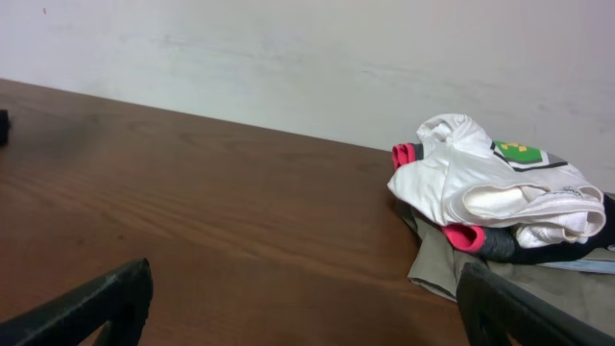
If the end effector travels 9 centimetres straight along where it's pointed, does it stop short of the cloth at pixel 578,291?
[1] Yes
[2] No
1
would 30 centimetres of forward travel leave the gripper short of the white garment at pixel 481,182
[1] Yes
[2] No
2
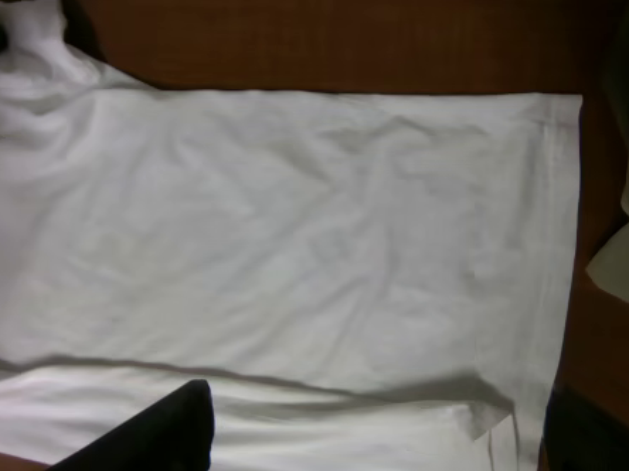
If the end effector travels 50 centimetres straight along where it's pointed, does it stop short of the white garment at pixel 309,239?
[1] Yes
[2] No
2
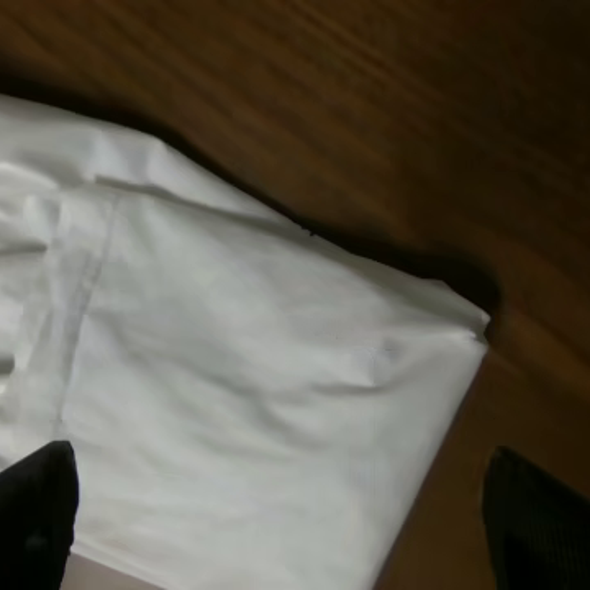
If the end effector travels 10 centimetres straight along where it's pointed, does it stop short of the white cloth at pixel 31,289?
[1] No
[2] Yes
2
